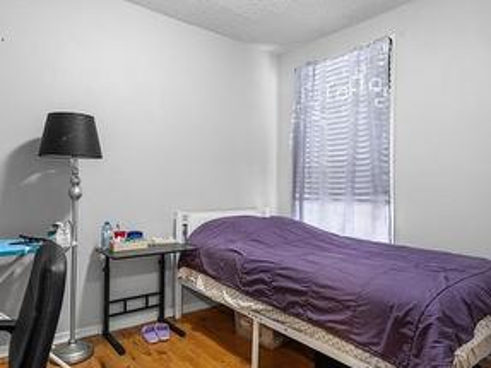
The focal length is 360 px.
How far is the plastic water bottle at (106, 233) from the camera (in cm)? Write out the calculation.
Edge pixels: (107, 220), (105, 249)
Real size ≈ 21.5 cm
Size in the image = √((107 - 105)² + (249 - 220)²) = 29 px
Depth = focal length · real size / size in the image = 360 · 21.5 / 29 = 266.9 cm
